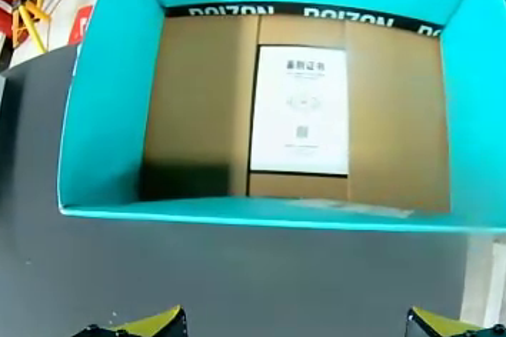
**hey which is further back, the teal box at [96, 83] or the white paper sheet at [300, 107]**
The white paper sheet

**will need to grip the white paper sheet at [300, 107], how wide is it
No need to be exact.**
About 11cm

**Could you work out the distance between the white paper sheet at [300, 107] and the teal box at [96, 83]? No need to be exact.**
About 23cm

